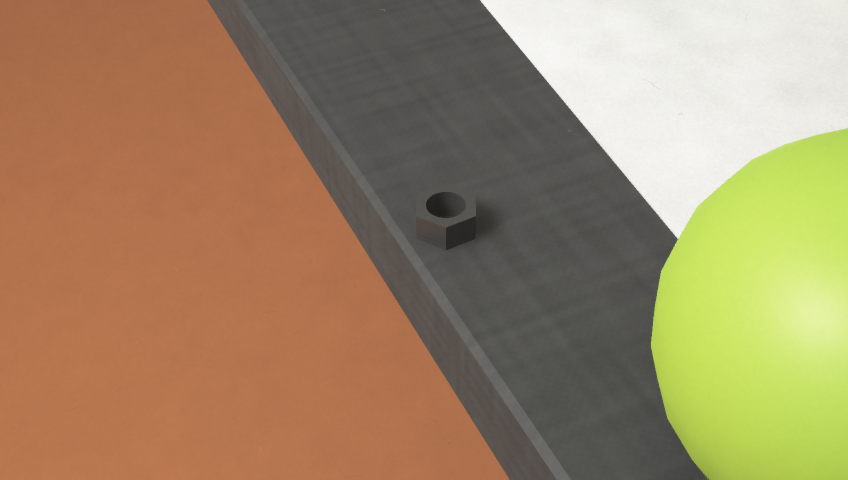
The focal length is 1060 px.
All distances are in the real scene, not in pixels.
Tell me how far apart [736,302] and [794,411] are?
0.81 inches

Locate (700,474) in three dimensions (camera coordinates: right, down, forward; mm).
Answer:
(60, 51, 229)

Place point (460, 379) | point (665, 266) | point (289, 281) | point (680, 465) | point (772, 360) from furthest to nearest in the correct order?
point (289, 281), point (460, 379), point (680, 465), point (665, 266), point (772, 360)

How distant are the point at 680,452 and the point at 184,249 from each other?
1.391m

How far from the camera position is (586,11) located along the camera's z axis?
37.2 cm

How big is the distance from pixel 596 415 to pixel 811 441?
0.073 m

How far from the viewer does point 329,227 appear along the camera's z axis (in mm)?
1592

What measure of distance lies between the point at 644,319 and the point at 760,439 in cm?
8.5

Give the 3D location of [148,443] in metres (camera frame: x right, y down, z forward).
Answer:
(-0.339, 0.251, 1.303)

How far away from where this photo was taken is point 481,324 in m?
0.263

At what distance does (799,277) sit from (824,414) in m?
0.022

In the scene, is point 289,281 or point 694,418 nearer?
point 694,418

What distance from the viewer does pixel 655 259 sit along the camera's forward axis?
279 mm

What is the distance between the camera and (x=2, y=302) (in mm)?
1489

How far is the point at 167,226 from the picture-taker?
1601mm

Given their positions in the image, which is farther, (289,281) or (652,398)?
(289,281)

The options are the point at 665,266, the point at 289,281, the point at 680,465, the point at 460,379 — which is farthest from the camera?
the point at 289,281

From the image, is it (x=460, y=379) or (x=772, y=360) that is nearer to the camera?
(x=772, y=360)

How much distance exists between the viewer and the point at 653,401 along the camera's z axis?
0.244 m

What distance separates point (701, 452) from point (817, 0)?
0.770ft

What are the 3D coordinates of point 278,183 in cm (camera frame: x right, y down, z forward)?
(-23.0, -8.9, 167.2)

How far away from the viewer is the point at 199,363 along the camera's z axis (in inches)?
55.01

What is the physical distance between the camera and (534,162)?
31.1 centimetres
